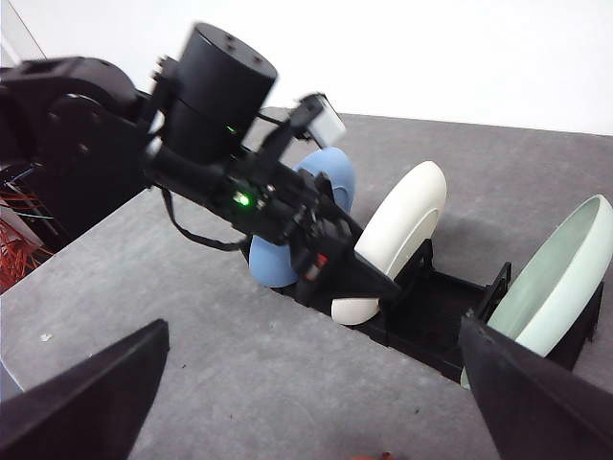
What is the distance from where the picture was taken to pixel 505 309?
1.539 ft

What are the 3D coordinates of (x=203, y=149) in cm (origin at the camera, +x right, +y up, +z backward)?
(-8.1, 5.8, -31.4)

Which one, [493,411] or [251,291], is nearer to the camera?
[493,411]

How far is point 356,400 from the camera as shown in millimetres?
460

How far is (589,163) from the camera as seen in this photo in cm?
63.3

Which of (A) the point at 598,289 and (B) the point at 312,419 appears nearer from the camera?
(A) the point at 598,289

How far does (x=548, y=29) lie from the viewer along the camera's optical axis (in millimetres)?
627

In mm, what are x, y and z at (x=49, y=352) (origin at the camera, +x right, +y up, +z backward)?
(-400, -186, -656)

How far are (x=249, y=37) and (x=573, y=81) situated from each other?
0.691 metres

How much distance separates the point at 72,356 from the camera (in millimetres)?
634

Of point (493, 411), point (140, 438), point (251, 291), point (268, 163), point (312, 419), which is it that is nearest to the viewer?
point (493, 411)

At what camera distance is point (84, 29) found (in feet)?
4.852

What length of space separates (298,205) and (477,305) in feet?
0.895

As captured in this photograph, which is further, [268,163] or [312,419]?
[312,419]

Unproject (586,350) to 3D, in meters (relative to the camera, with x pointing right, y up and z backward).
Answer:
(0.270, -0.121, -0.433)

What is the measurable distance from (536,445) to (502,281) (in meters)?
0.394

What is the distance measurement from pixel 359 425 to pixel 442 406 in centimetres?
8.4

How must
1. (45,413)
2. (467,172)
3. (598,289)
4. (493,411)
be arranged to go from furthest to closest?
(467,172), (598,289), (493,411), (45,413)

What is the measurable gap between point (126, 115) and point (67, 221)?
157.0 centimetres

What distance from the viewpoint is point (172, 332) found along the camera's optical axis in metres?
0.614

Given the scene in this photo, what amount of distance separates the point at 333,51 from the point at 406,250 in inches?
23.56

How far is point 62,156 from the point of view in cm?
30.4

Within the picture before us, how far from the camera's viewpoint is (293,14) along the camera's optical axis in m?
0.893
